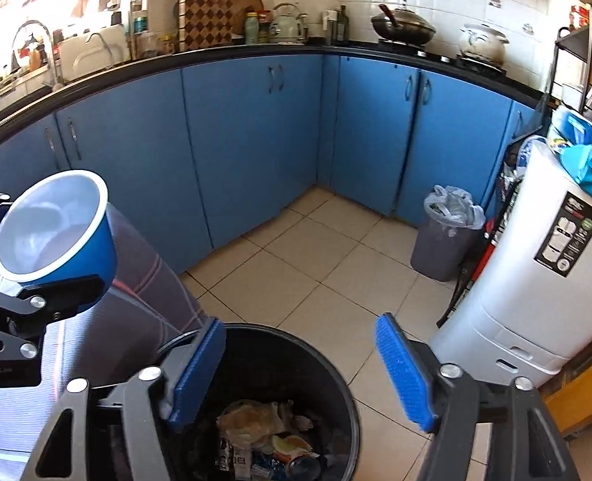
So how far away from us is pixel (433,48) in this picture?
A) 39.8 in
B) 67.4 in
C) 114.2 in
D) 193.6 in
A)
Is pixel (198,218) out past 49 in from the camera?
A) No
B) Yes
A)
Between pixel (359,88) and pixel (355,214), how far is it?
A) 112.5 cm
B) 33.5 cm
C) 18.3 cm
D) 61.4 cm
D)
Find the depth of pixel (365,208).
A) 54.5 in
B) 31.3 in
A)
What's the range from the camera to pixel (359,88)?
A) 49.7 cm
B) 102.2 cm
B)
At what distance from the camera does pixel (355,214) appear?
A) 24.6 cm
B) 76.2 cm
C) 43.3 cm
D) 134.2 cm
D)
